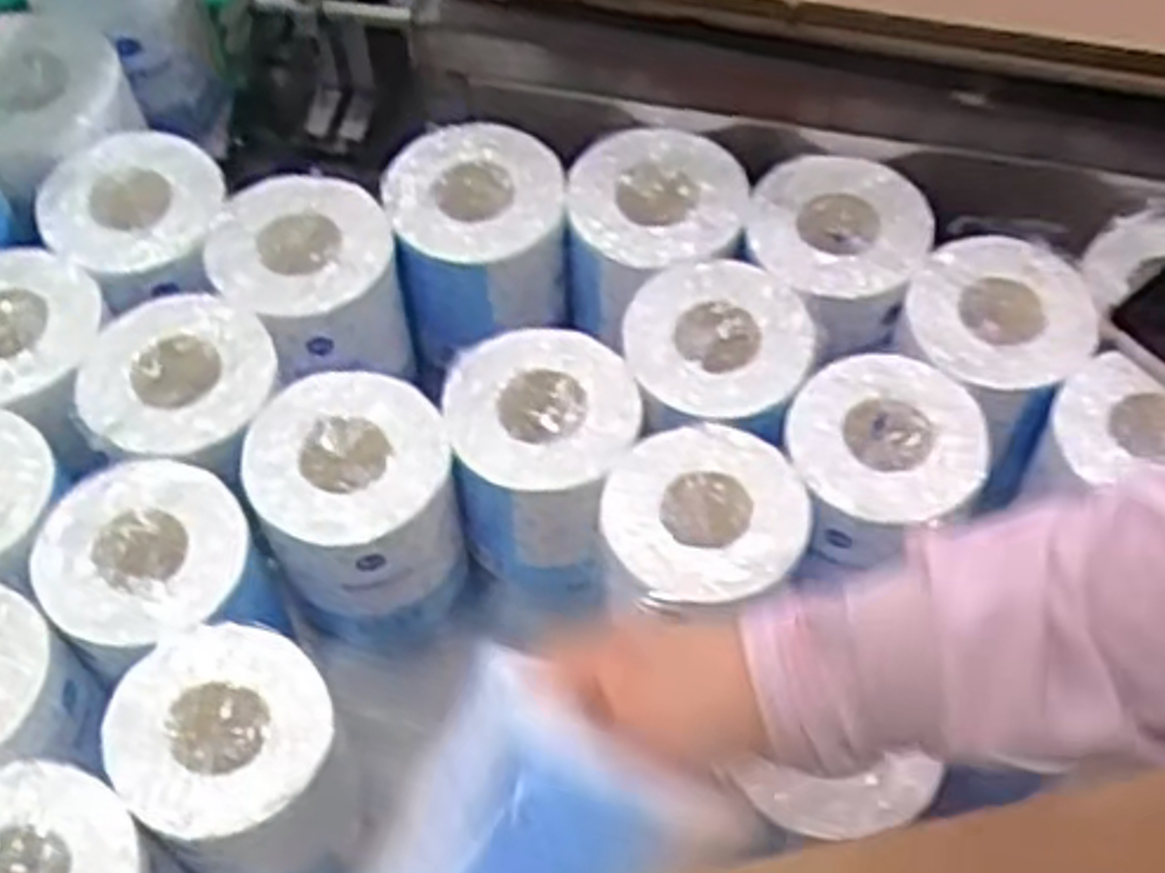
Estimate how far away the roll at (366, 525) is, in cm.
69.4
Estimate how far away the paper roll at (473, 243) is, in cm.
77.3
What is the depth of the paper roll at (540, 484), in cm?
71.6
